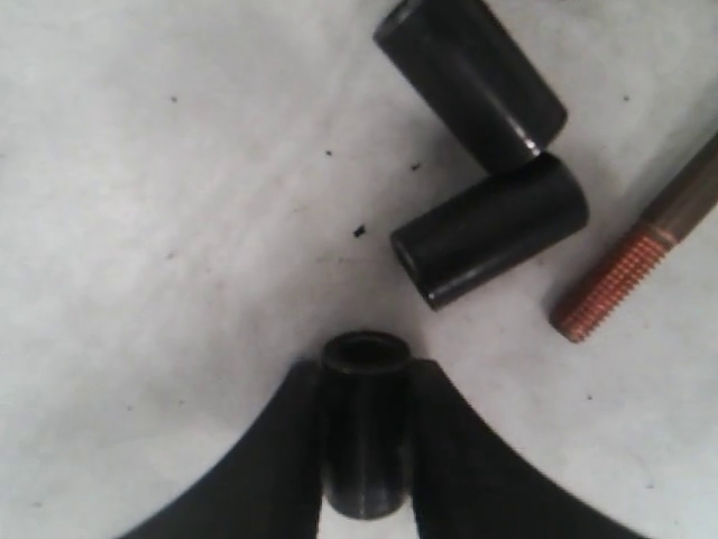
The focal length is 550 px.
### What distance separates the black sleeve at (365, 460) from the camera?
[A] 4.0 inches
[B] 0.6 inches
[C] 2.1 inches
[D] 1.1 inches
[A]

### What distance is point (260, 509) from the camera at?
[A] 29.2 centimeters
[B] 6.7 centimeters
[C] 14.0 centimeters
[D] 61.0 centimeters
[B]

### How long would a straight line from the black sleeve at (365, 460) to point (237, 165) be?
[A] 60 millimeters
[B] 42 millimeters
[A]

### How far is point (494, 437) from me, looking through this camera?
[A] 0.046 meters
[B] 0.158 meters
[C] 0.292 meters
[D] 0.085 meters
[D]

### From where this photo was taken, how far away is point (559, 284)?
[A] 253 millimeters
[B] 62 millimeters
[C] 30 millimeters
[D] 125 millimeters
[D]

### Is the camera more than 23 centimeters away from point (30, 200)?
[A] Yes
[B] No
[B]

